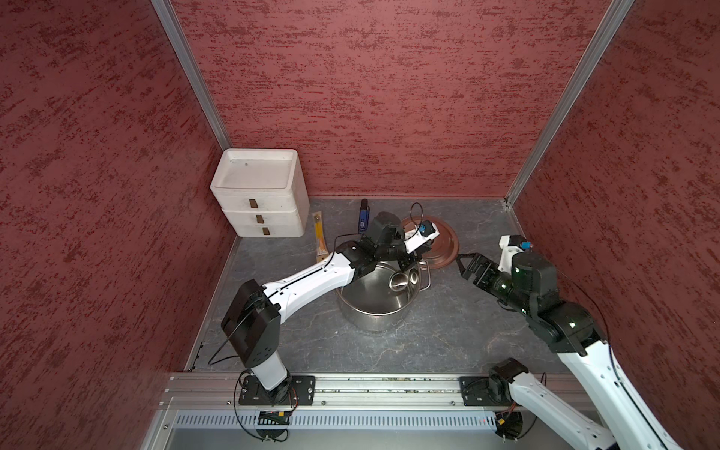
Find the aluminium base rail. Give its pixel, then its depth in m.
(333, 392), 0.766 m
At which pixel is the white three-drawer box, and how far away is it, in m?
(260, 192), 0.914 m
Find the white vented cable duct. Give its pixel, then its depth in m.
(235, 419), 0.710 m
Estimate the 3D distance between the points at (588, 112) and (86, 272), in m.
1.350
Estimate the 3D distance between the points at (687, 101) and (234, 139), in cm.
127.9
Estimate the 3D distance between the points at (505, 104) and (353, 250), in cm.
76.6
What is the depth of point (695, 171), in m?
0.561
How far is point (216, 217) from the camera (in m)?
0.990
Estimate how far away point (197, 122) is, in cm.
88.8
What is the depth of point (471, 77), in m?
0.864
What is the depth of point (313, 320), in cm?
88.2
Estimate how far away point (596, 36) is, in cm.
77.1
